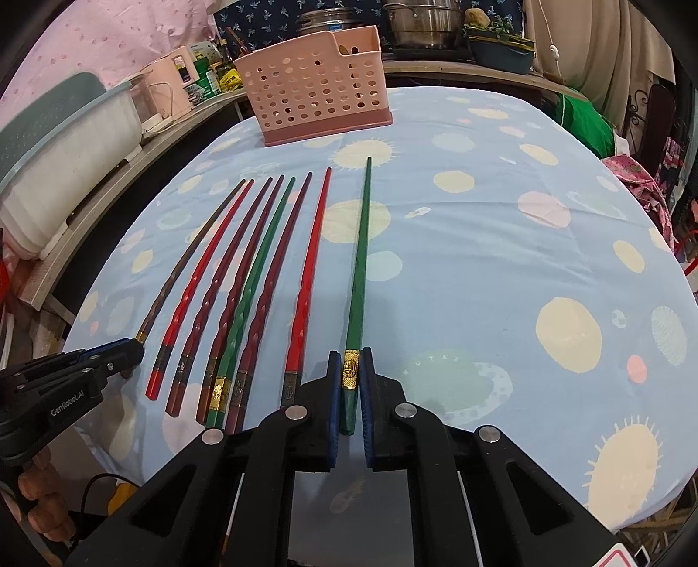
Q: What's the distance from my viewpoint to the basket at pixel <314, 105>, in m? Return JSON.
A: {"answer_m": 0.287}
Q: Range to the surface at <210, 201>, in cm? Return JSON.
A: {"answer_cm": 26.5}
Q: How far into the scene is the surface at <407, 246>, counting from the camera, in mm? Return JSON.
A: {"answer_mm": 168}
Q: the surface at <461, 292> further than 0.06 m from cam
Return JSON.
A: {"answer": true}
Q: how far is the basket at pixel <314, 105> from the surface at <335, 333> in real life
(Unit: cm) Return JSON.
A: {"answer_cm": 30.4}
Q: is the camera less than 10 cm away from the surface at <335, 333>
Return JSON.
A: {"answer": false}
